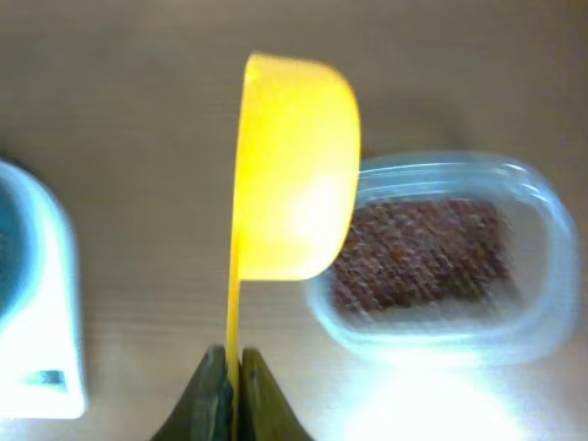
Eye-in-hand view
the white scale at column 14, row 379 from fingertips, gripper axes (centimeters): 19.4 left; 19.5 down; 17.9 forward
the yellow scoop left or right of hand: right
depth at the yellow scoop (centimeters): 10.0
wrist frame vert delta from the gripper axis to the yellow scoop (centimeters): 4.8 up
